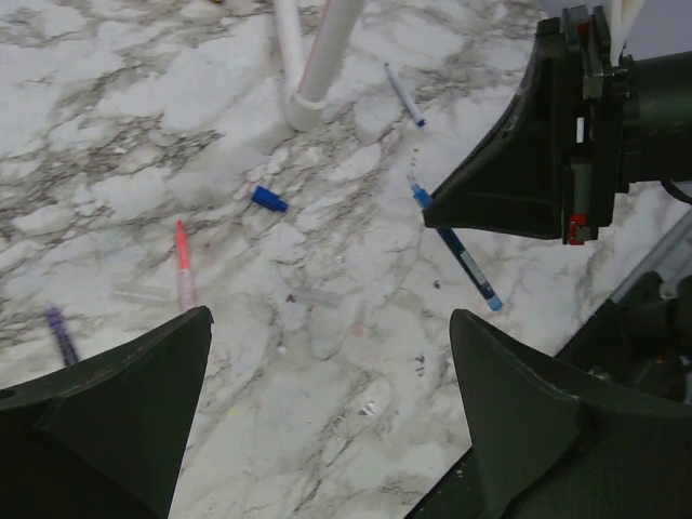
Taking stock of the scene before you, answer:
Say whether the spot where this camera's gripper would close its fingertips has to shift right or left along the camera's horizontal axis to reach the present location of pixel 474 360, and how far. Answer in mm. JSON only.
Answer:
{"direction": "right", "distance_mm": 43}

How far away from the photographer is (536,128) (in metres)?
0.200

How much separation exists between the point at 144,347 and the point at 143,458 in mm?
26

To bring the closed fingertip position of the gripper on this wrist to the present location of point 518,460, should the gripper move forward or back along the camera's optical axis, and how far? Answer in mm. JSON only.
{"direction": "back", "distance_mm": 59}

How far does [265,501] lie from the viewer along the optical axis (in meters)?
0.326

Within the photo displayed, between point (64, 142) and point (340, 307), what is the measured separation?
27.4 cm

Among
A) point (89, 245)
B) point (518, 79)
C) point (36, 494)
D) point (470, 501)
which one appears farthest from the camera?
point (518, 79)

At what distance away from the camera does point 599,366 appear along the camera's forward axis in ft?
1.543

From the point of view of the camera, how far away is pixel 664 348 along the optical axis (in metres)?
0.450

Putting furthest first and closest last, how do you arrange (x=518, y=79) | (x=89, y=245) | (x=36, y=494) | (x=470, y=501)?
1. (x=518, y=79)
2. (x=470, y=501)
3. (x=89, y=245)
4. (x=36, y=494)

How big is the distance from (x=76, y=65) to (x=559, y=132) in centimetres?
40.3

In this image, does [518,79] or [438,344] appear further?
[518,79]

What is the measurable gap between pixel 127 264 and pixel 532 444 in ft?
1.111

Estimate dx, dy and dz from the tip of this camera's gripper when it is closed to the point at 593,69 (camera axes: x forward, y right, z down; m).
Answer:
(0.014, 0.101, -0.095)

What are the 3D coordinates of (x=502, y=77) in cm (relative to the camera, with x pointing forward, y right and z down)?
(56.7, 20.6, -25.3)

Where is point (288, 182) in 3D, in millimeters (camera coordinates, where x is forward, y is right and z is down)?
(412, -60, -80)

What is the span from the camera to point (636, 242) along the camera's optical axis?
562mm

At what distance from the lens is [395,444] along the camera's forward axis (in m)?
0.373

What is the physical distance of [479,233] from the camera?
0.475m

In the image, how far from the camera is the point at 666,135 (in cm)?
17.9

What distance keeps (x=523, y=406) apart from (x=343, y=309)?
0.309m

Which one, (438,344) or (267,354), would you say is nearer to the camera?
(267,354)

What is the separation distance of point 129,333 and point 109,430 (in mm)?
271

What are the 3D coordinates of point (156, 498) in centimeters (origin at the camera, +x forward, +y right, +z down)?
(10.7, -4.9, 6.0)

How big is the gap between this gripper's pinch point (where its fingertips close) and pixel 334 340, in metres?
0.238

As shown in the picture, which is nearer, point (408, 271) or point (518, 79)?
point (408, 271)

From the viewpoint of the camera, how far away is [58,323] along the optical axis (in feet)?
1.021
